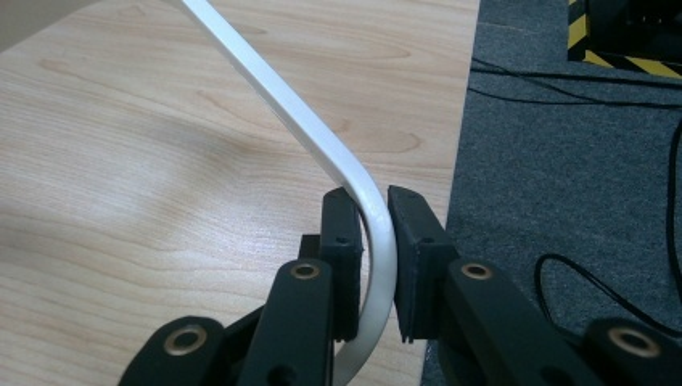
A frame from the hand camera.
Need depth of the point at [422, 166] from the camera. Use a full sentence. Relative to the camera, the point at [422, 166] sits at a depth of 7.6 in.
Could you estimate how far the point at [134, 26] is from the camera? Use a full sentence. The estimated depth of the point at [134, 26] from the camera is 9.6 in.
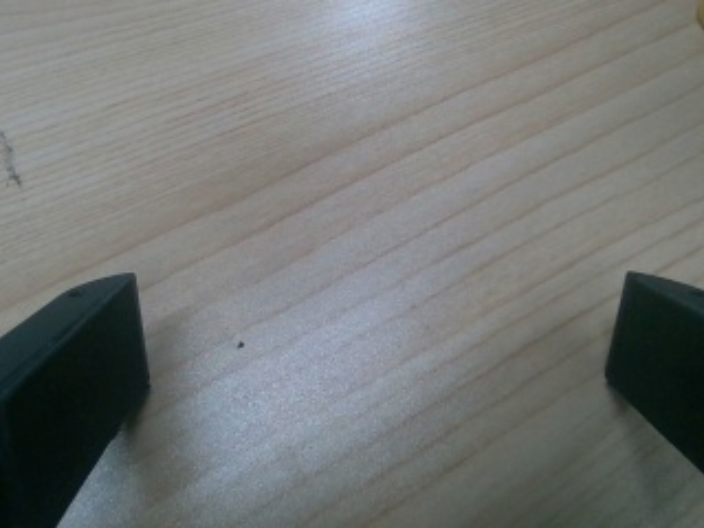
Need depth of the point at [419, 322] from the camera. Use a full sentence. Relative to the camera, the point at [419, 322] sits at a depth of 4.4 in.
Could you estimate how far the point at [75, 491] is from the camera? Use a full sentence. The estimated depth of the point at [75, 491] from the camera is 2.6 in.
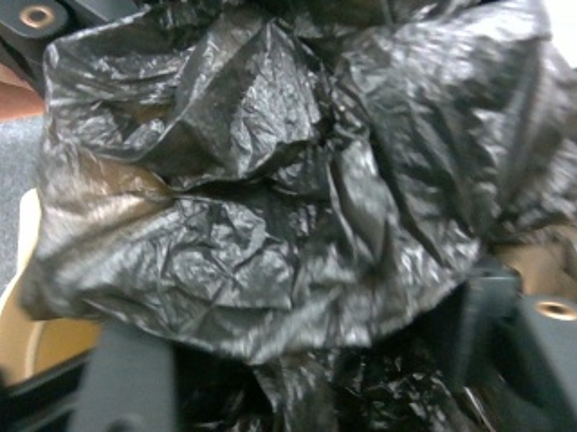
Need depth of the point at [125, 350] from the camera. Use a full sentence. Relative to the camera, the point at [125, 350] sits at a depth of 2.5 in.
Could you estimate how far the point at [381, 125] is from the camera? Use a full sentence. The estimated depth of the point at [381, 125] from the camera is 2.7 in.
